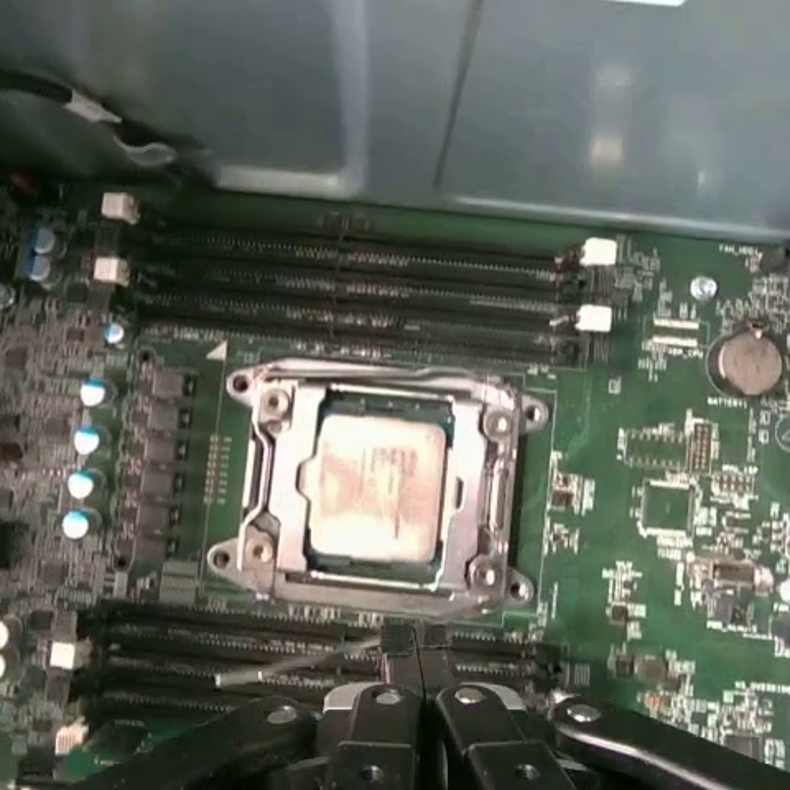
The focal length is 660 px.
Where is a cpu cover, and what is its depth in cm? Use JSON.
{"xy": [282, 491], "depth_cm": 20.1}
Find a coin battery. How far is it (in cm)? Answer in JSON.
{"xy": [751, 361], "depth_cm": 20.4}
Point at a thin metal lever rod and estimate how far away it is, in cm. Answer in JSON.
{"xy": [292, 664], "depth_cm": 19.3}
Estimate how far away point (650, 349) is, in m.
0.210
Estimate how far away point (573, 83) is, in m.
0.138
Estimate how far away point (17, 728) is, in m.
0.202
